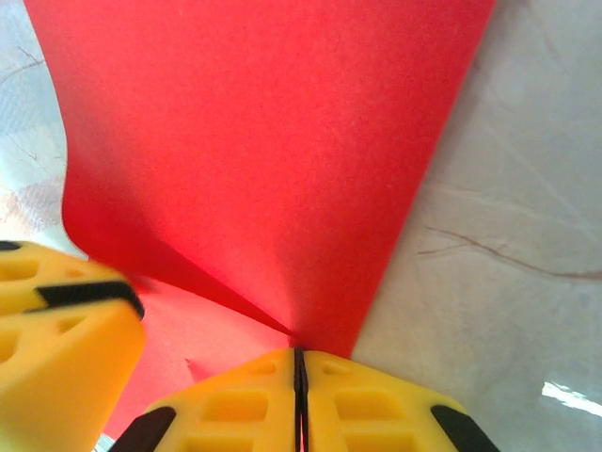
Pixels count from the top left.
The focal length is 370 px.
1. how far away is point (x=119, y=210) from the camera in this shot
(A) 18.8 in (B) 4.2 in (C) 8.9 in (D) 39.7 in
B
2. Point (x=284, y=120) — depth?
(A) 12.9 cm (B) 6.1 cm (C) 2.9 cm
B
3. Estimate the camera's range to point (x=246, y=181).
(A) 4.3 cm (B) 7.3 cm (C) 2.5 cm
B
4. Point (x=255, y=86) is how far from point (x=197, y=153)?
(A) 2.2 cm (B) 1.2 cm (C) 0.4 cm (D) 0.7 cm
A
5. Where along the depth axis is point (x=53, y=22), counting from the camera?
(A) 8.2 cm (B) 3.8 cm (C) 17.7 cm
A
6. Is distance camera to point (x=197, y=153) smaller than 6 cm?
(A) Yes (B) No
B
